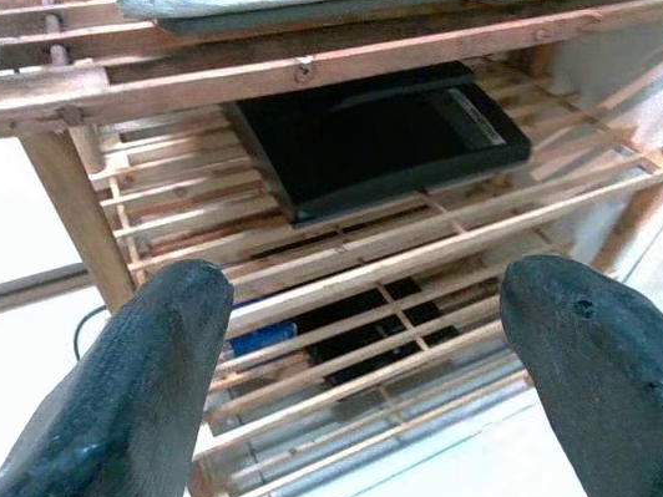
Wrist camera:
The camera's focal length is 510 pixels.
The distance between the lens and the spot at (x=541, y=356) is four inches.
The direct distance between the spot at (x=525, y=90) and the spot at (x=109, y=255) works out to twenty-three inches.
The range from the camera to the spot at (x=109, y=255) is twelve inches.
